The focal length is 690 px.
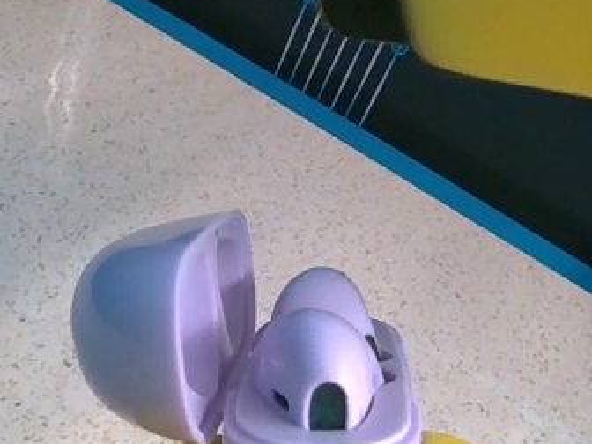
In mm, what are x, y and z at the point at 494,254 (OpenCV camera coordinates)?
(181, 30, 621)

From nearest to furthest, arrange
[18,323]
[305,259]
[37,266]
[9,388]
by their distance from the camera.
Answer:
[9,388]
[18,323]
[37,266]
[305,259]

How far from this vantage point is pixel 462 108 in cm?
68.8

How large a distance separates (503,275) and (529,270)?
4.2 centimetres

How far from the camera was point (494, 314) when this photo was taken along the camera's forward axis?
0.544 metres

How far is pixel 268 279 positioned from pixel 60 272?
13.8cm

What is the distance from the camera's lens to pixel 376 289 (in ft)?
1.676

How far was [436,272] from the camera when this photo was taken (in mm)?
560

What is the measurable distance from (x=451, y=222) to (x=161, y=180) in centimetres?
27.5

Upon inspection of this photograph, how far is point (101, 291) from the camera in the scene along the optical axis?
0.229 feet

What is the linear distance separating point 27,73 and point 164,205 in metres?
0.179

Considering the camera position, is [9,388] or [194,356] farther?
[9,388]

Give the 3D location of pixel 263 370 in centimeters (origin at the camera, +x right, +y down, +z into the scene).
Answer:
(-0.3, 1.5, 6.8)

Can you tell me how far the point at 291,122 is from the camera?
0.670 metres

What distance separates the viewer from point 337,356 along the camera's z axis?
2.56 inches

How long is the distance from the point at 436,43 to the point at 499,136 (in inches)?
25.29

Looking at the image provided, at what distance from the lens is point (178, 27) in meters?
0.774

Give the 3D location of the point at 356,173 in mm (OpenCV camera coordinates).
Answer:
(57, -45, 639)

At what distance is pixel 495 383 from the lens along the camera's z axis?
478 millimetres

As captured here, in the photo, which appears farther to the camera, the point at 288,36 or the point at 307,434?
the point at 288,36

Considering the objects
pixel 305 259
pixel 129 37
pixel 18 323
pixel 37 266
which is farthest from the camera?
pixel 129 37

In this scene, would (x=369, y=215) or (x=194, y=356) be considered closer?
(x=194, y=356)
